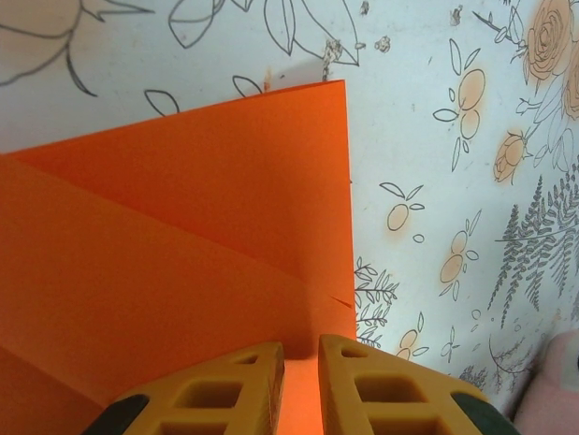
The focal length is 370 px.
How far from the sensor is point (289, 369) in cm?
9.3

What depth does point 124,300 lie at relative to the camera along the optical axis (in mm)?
64

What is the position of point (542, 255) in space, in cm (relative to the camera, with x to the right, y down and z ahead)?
(12.6, 1.9, 18.2)

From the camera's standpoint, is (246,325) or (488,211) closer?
(246,325)

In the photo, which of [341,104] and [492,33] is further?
[492,33]

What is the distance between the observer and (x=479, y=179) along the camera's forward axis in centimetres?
12.2

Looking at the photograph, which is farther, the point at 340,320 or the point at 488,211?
the point at 488,211

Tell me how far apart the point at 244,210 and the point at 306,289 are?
0.027m

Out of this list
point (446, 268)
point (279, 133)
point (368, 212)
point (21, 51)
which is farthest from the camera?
point (446, 268)

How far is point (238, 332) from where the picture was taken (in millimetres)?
80

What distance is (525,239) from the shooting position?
16.2 centimetres

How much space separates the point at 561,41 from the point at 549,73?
0.034 feet

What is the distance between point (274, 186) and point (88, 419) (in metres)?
0.056

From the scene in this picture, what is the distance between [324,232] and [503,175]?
3.33 inches

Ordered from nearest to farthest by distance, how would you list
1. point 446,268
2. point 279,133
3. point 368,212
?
point 279,133 < point 368,212 < point 446,268

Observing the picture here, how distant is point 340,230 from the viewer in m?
0.089

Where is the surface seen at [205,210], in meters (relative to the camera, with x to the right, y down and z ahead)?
(-0.015, -0.001, 0.067)

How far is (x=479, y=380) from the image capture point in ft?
0.612

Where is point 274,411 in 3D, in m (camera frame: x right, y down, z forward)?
(-0.003, 0.045, 0.085)

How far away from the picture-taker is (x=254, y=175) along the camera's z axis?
0.071 meters

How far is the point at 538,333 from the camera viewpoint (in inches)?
8.70

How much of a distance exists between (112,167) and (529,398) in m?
0.282

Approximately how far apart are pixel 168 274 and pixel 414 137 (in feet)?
0.229
